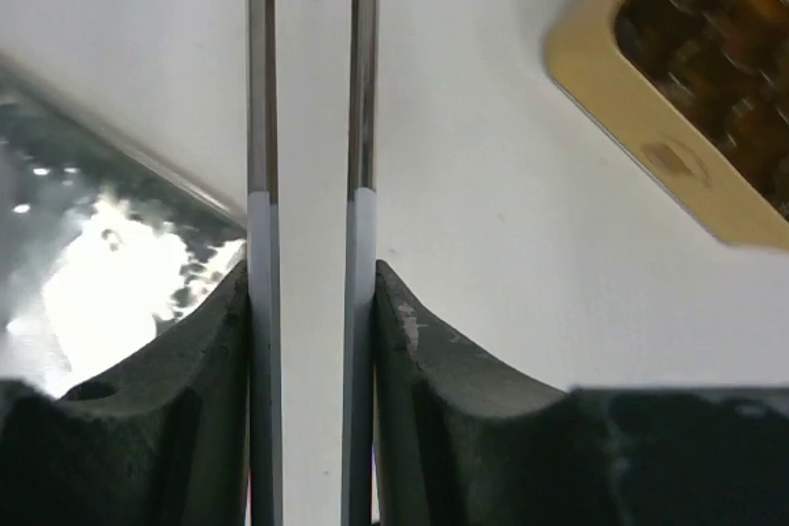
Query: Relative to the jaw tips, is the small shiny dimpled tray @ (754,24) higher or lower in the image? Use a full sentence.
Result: In the image, the small shiny dimpled tray @ (754,24) appears higher than the jaw tips.
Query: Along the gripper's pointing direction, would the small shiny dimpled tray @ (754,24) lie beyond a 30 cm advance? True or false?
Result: False
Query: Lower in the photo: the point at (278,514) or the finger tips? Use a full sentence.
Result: The point at (278,514) is lower in the photo.
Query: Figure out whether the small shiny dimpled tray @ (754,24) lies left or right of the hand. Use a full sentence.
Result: With the gripper as reference, the small shiny dimpled tray @ (754,24) sits to the right.
